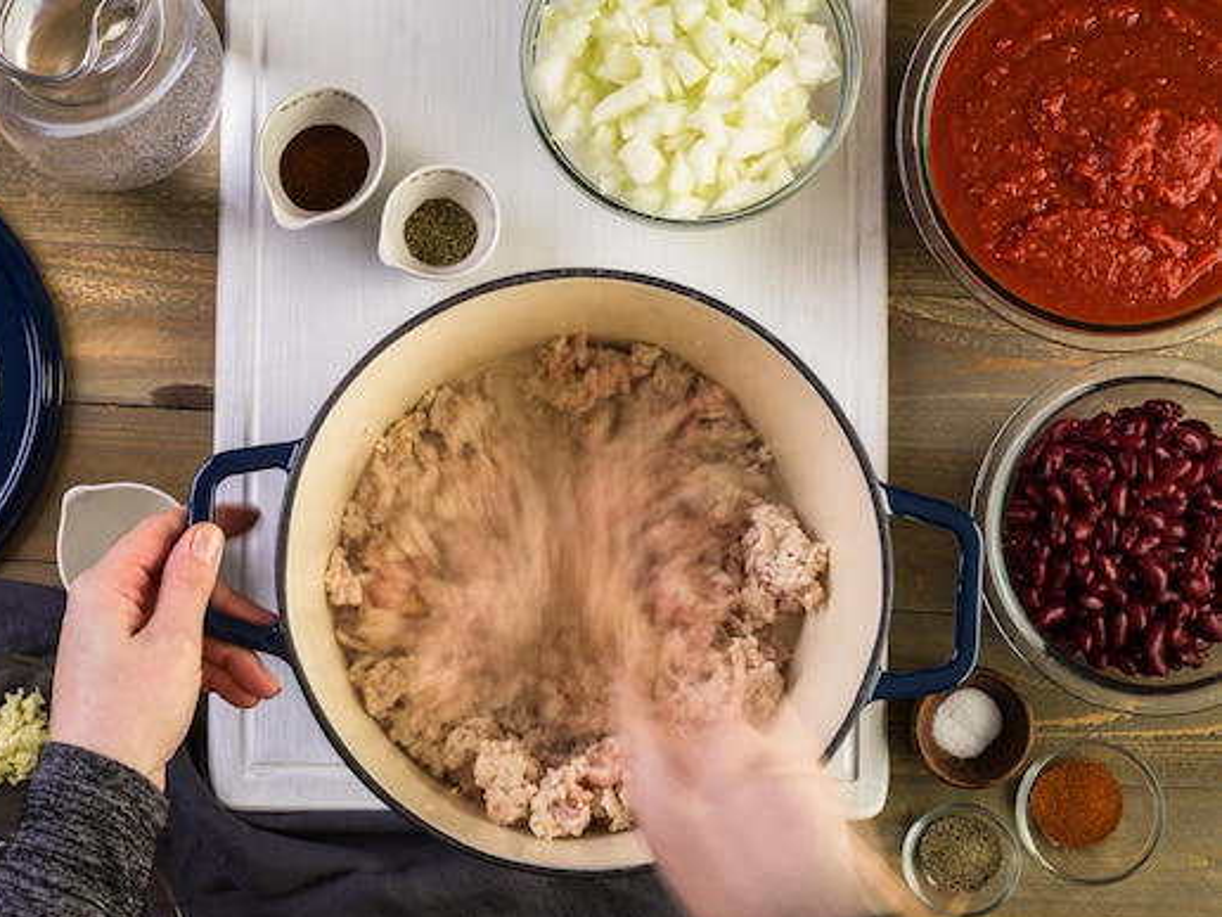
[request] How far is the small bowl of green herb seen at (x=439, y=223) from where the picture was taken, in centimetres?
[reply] 103.3
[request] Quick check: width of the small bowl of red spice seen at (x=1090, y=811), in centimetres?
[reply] 7.5
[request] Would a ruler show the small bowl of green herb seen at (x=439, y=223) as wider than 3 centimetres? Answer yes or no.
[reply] yes
